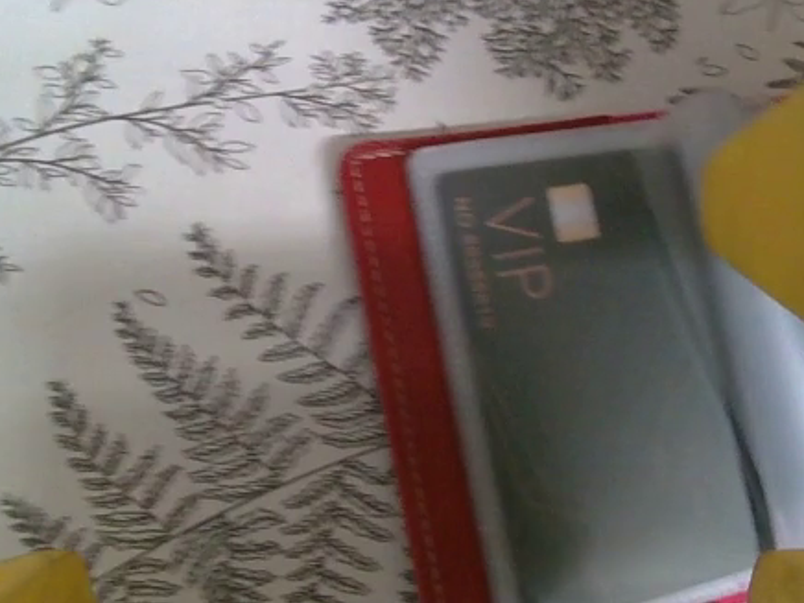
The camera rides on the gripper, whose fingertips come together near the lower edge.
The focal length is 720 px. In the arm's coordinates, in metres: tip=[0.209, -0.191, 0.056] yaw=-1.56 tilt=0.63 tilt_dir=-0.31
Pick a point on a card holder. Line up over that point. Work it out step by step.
Card holder: at (401, 463)
Where the gripper would land: (398, 533)
Offset right in the image ~ 0.000 m
Offset up in the image ~ 0.012 m
Image right, in the arm's axes = (cos(yaw), sin(yaw)) = (cos(-1.56), sin(-1.56)) = (0.011, -1.000)
Image up, in the arm's axes = (-sin(yaw), cos(yaw)) = (1.000, 0.011)
Move = offset right * image right + offset up * image up = 0.000 * (0.011, -1.000) + 0.012 * (1.000, 0.011) = (0.012, 0.000) m
New position = tip + move = (0.209, -0.191) + (0.012, 0.000) = (0.221, -0.191) m
Length of the move = sqrt(0.012**2 + 0.000**2) = 0.012 m
Already lined up (within 0.02 m)? 0.012 < 0.02, so yes
